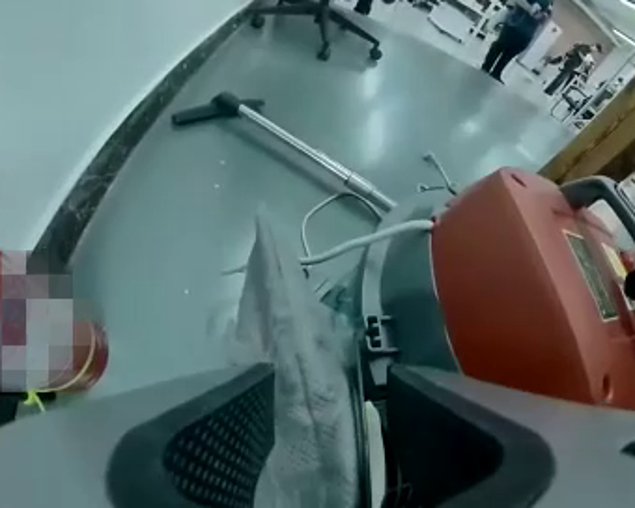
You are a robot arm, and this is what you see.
the surface at (486, 344) distance from lens (cm): 13.0
the vacuum cleaner at (538, 292) → the metal wand at (296, 142) length (cm): 63.6
the surface at (385, 249) / the surface at (486, 344) distance (cm): 12.2
deeper of the surface at (505, 126) and the metal wand at (296, 142): surface at (505, 126)
camera depth of the surface at (254, 58) (cm): 95.2
camera-to-vacuum cleaner at (538, 292) distance (cm): 10.9
distance the surface at (484, 129) to the surface at (516, 150) (cm): 26.3
